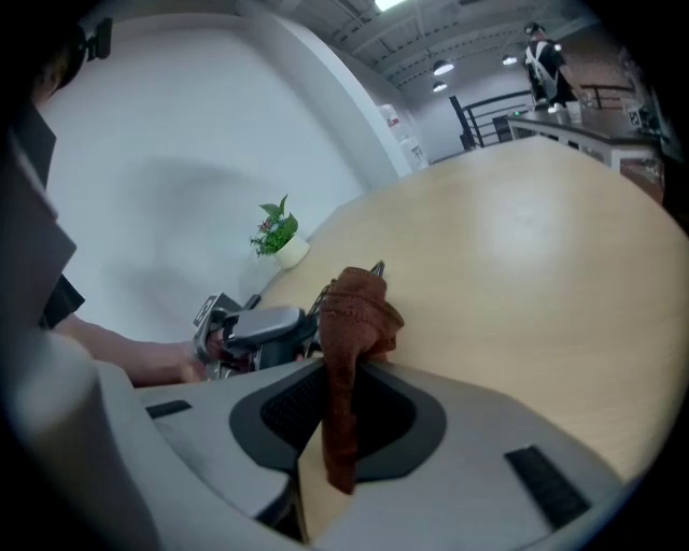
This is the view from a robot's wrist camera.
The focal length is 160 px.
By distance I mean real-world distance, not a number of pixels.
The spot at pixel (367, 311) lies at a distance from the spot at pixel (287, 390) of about 0.06 meters.
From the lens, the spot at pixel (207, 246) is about 0.45 meters away.
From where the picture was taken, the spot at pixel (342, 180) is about 1.01 meters away.
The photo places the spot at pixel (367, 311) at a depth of 0.10 meters.
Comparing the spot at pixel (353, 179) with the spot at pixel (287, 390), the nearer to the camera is the spot at pixel (287, 390).
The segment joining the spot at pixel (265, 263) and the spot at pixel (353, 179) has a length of 0.91 meters.
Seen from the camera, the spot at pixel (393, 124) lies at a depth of 1.37 meters.
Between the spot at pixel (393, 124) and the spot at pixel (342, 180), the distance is 1.20 meters.
